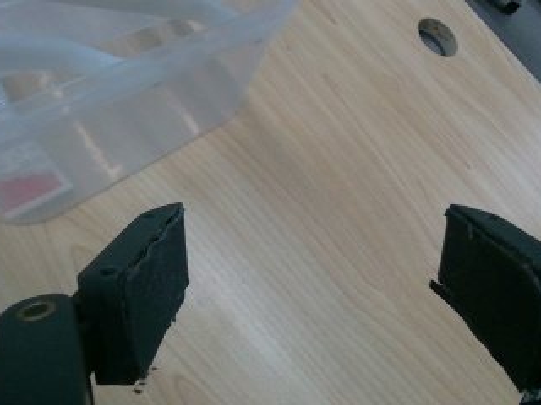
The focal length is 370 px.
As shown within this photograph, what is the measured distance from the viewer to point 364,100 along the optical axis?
30.8cm

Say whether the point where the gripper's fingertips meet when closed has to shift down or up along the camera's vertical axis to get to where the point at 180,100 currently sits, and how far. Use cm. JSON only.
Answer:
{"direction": "up", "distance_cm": 6.2}

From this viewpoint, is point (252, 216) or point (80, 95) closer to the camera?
point (80, 95)

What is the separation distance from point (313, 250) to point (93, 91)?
0.530ft

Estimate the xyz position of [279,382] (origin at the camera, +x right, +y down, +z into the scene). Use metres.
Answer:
(0.005, 0.102, 0.207)

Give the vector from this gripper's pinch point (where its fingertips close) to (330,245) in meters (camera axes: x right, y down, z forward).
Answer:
(0.029, 0.023, 0.138)

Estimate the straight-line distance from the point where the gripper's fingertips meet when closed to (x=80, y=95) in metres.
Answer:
0.092

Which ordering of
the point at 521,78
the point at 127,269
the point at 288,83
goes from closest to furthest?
the point at 127,269
the point at 288,83
the point at 521,78

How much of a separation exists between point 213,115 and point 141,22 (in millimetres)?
98

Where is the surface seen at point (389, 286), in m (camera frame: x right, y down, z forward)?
(0.083, 0.058, 0.252)

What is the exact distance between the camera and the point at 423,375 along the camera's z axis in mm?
235

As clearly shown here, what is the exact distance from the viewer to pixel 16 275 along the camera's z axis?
19.0 cm

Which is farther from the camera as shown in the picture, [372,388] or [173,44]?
[372,388]

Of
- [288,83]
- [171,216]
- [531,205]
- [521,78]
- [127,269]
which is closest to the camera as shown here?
[127,269]

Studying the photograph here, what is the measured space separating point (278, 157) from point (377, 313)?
4.97 inches

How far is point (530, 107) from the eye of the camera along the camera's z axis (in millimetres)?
374

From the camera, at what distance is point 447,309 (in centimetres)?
25.9

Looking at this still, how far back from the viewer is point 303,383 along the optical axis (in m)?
0.210

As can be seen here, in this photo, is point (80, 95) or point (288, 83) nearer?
point (80, 95)

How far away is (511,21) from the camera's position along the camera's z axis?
1.549m

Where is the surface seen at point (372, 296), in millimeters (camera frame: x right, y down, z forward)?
(69, 63, 245)

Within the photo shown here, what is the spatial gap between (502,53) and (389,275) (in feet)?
1.017

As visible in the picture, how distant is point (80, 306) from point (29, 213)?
0.155 metres

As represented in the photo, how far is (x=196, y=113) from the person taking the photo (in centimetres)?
22.5

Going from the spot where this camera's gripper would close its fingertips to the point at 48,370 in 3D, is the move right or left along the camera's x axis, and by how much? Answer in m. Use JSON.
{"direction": "left", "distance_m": 0.043}

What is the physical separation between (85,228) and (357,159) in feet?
0.635

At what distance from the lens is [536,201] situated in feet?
1.082
